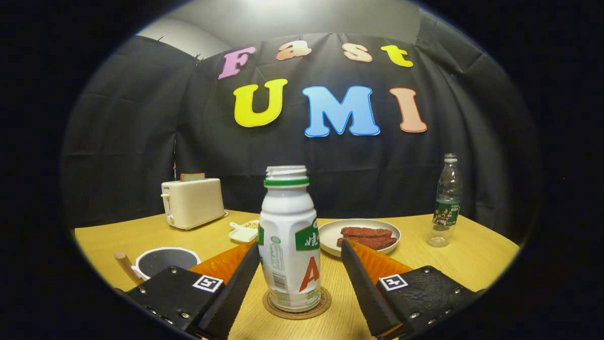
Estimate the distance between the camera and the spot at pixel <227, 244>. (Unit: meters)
Depth: 0.359 m.
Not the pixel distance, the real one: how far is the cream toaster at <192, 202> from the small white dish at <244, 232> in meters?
Estimated: 0.243 m.
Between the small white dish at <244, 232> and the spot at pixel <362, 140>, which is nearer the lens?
I'd say the small white dish at <244, 232>.
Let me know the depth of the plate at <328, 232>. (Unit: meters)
The depth is 0.381 m.
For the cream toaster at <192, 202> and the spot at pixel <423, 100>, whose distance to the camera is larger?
Probably the spot at pixel <423, 100>.
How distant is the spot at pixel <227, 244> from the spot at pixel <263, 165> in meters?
It comes to 0.548 m.
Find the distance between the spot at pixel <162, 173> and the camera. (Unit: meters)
Around 0.966 m.
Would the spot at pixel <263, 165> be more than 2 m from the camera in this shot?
no
